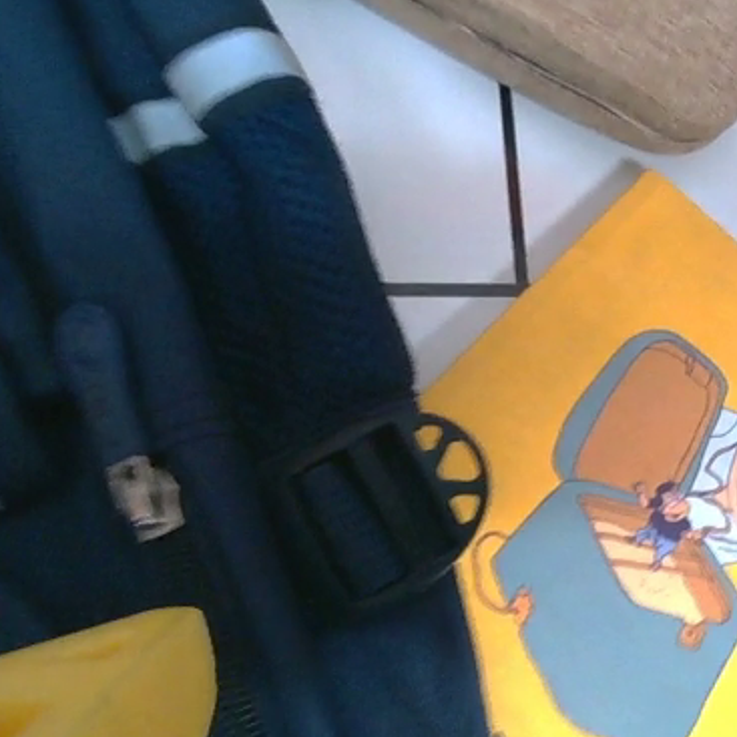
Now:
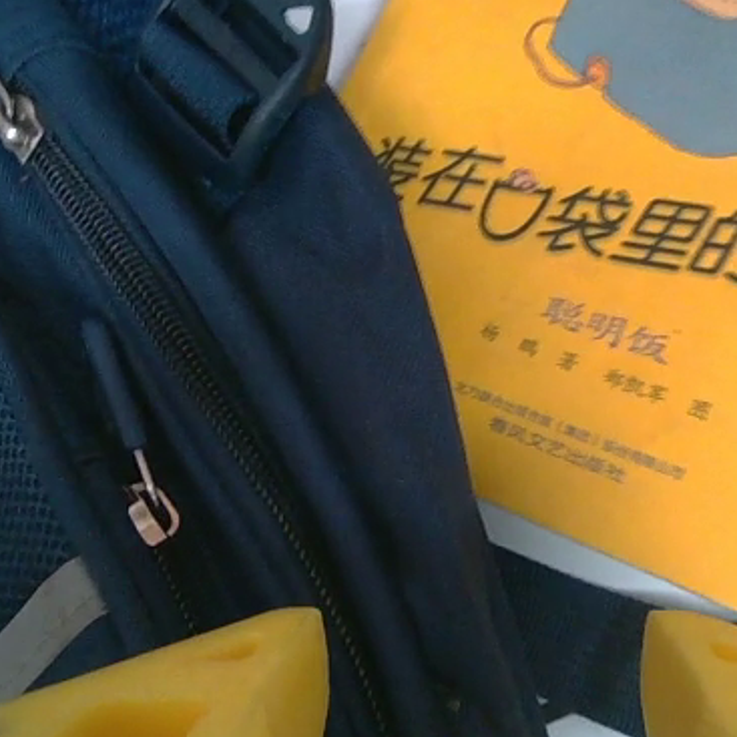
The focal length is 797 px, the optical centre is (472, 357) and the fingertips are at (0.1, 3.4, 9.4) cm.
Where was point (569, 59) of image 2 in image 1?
[504, 581]
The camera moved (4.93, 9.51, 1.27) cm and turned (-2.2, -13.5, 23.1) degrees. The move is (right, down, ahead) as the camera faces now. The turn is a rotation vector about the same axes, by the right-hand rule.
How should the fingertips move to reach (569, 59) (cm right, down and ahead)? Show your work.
Same point in image 1: (504, 581)
Lens distortion: small
Without the rotation = (504, 581) rotated by (2.2, 13.5, -23.1) degrees = (776, 489)
Shift in y = 489 - 59 = 430 px
Pixels from centre = 489 - 357 = 132 px
Depth = (focal length * move down - pixels from centre * move ahead) / shift = (797 * 9.51 - 132 * 1.27) / 430 = (7579.47 - 167.64) / 430 = 7411.83 / 430 = 17.2 cm
Right of the camera = (x - centre x) * depth / focal length = (569 - 472) * 17.2 / 797 = 2.1 cm
Down from the camera = (y - centre y) * depth / focal length = (59 - 357) * 17.2 / 797 = -6.4 cm
From the fingertips = (right, down, depth) - fingertips = (2.1, -6.4, 17.2) - (0.1, 3.4, 9.4) = (2.0, -9.8, 7.8) cm
Between the fingers? no
